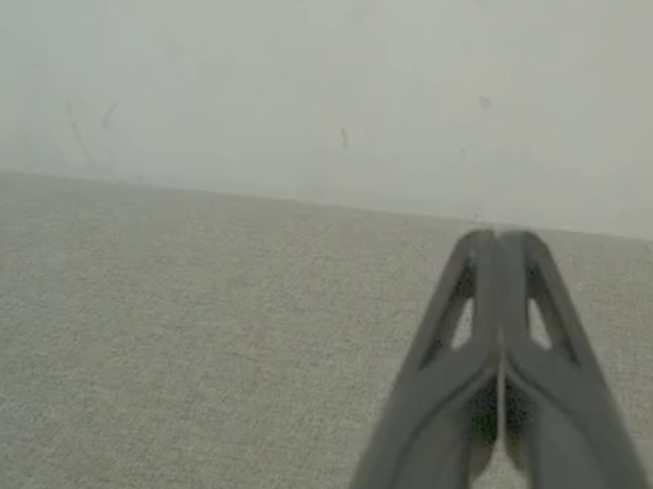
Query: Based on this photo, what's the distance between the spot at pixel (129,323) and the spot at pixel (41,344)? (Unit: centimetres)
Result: 3.8cm
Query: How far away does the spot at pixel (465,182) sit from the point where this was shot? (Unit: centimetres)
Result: 65.6cm
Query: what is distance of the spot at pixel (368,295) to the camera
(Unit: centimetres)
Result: 41.3cm
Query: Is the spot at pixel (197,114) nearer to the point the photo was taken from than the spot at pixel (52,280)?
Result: No
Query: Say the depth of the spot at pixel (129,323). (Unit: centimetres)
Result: 40.1cm
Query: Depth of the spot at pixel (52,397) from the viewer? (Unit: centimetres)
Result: 35.3cm
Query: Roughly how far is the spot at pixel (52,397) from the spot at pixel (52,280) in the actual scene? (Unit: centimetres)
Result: 10.8cm
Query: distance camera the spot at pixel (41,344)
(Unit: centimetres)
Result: 39.0cm
